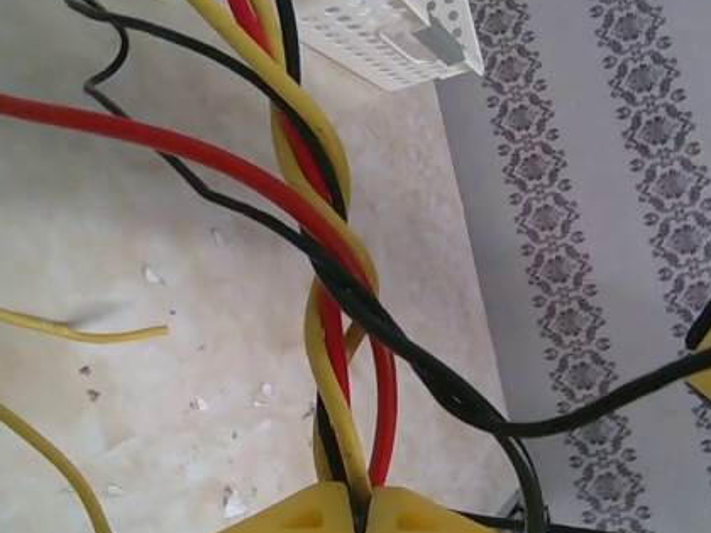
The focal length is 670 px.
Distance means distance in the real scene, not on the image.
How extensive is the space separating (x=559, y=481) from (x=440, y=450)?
303 millimetres

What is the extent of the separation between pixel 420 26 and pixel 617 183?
1.291 ft

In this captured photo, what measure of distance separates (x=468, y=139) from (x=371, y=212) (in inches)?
13.96

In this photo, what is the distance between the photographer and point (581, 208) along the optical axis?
730 mm

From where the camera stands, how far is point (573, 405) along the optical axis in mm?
723

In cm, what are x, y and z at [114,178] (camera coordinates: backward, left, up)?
(-25.2, 9.1, 3.3)

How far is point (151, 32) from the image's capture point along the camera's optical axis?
0.280m

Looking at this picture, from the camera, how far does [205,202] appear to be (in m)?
0.300

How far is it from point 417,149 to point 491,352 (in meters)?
0.219

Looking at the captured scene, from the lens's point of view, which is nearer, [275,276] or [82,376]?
[82,376]

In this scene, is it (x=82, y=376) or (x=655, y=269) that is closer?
(x=82, y=376)

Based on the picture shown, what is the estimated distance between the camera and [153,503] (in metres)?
0.229

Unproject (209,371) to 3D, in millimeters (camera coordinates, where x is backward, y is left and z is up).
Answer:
(-274, 60, -43)

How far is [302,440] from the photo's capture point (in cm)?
32.3

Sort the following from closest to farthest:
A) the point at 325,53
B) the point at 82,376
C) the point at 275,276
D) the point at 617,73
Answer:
1. the point at 82,376
2. the point at 275,276
3. the point at 325,53
4. the point at 617,73

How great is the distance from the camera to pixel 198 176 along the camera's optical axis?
0.985ft

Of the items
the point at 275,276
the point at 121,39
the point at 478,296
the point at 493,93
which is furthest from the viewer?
the point at 493,93

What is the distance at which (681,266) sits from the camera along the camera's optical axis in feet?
2.250

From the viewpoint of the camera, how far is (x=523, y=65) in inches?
30.15

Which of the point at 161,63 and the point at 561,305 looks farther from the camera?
the point at 561,305

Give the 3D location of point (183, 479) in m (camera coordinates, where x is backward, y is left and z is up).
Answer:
(-0.246, 0.064, -0.079)

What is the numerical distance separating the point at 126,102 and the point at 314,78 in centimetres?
19.2

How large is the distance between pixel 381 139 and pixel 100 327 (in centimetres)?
34.3
